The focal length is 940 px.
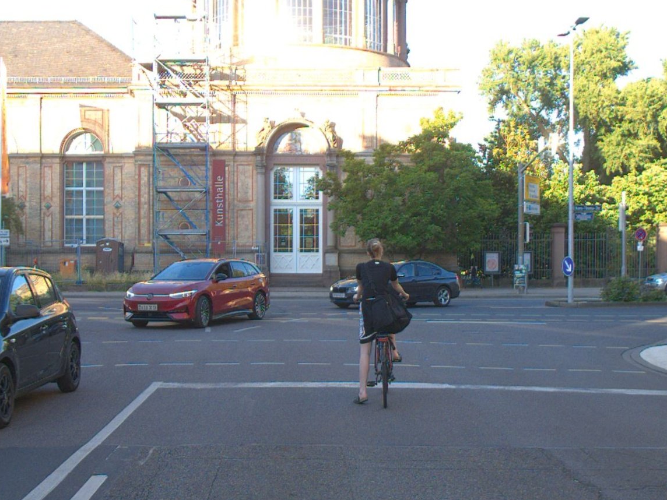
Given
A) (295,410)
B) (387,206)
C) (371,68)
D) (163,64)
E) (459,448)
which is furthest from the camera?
(371,68)

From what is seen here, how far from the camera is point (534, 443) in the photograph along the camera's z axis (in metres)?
8.19

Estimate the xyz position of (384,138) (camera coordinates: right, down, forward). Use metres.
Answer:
(2.60, -5.37, 47.91)

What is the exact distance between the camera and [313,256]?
158 feet

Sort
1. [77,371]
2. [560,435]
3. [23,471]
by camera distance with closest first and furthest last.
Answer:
[23,471], [560,435], [77,371]

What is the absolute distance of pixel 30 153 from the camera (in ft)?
158

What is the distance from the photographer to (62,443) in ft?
26.5

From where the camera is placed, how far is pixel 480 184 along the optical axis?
46544 mm

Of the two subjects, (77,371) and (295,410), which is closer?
(295,410)

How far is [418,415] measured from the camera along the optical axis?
9.48 m

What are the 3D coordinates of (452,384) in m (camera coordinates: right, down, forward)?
(1.51, 1.63, 11.96)

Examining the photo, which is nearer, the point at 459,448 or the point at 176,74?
the point at 459,448

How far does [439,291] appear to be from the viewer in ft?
99.8

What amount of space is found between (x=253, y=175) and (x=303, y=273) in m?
5.36

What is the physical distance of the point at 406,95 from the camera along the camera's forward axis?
4784cm

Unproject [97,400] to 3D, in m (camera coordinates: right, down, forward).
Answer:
(-2.66, 1.61, 10.53)

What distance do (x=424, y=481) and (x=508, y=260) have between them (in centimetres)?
4690

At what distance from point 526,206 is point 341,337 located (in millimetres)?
25180

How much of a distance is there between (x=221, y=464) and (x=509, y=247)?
44.1 meters

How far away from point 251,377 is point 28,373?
11.7 ft

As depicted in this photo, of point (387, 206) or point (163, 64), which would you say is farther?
point (163, 64)

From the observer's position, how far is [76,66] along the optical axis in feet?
165

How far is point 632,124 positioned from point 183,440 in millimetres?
74678
